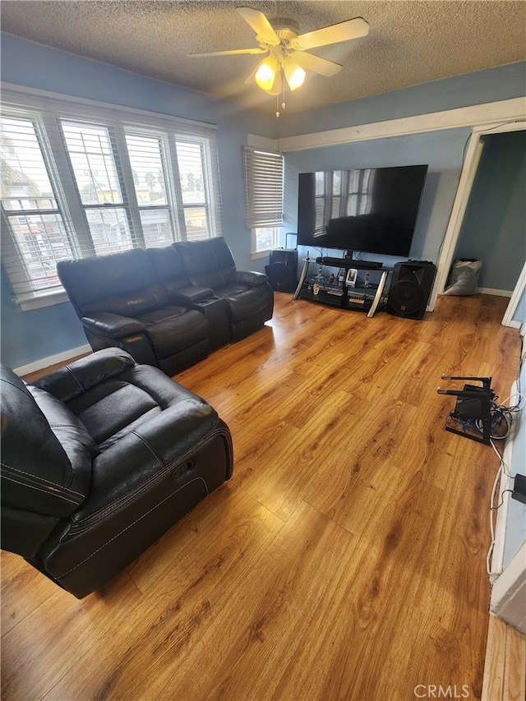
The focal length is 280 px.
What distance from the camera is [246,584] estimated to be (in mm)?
1128

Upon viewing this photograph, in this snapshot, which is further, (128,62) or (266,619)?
(128,62)

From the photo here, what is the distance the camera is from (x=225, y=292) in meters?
3.09

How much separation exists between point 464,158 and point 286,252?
2.29 metres

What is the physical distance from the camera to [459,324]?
329cm

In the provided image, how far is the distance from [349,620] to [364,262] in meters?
3.61

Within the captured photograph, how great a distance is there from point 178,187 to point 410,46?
249cm

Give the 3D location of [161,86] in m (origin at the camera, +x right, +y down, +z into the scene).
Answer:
(-1.05, -2.74, 2.88)

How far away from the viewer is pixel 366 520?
1.34 metres

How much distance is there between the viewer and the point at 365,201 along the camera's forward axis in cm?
342

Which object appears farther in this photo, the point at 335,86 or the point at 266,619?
the point at 335,86

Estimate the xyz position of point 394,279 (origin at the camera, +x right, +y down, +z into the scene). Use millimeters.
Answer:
(1618, -883, 3424)

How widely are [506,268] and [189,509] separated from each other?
5.14m

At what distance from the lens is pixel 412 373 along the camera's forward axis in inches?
95.0

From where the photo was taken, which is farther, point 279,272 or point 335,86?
point 279,272

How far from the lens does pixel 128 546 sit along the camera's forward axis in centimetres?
109

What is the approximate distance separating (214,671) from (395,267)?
3.68m

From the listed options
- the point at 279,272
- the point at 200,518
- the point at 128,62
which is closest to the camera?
the point at 200,518

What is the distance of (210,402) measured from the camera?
2.16 meters

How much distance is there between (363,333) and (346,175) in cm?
201

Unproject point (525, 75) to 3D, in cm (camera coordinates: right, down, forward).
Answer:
(241, -253, 255)

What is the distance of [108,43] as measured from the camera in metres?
2.15

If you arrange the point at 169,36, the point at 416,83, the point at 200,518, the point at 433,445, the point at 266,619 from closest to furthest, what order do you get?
the point at 266,619 → the point at 200,518 → the point at 433,445 → the point at 169,36 → the point at 416,83
